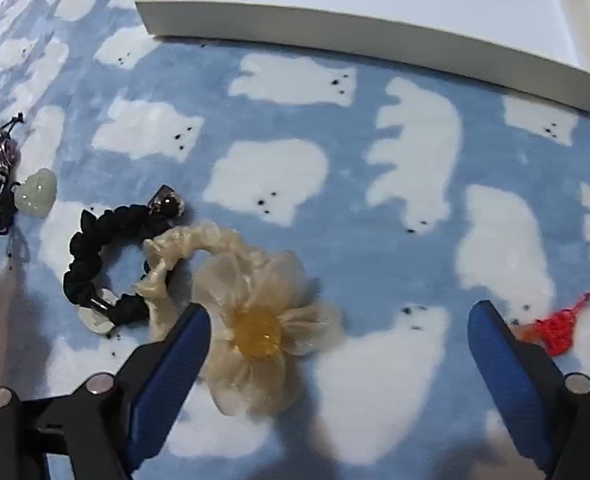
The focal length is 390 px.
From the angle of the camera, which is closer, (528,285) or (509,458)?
(509,458)

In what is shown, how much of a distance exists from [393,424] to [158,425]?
0.363 feet

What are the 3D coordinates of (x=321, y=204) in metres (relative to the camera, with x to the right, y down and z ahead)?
(0.013, -0.018, 0.192)

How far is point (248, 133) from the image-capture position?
0.210 meters

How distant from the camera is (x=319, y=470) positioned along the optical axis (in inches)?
5.85

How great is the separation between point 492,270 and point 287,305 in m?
0.101

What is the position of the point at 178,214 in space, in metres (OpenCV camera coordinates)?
(-0.059, -0.012, 0.189)

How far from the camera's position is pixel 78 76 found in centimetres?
24.4

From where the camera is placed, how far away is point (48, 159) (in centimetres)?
21.9

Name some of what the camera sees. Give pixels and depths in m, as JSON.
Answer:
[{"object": "soft cream flower scrunchie", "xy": [255, 321], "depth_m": 0.150}]

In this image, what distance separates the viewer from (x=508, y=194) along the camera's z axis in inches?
7.24

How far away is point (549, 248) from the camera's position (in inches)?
6.76

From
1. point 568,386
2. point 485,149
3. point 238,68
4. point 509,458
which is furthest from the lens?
point 238,68

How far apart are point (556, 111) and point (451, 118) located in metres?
0.081

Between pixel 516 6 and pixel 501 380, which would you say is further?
pixel 516 6

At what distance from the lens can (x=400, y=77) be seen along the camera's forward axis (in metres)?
0.217

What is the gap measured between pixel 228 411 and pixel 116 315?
0.071 m

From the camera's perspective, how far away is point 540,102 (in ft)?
0.668
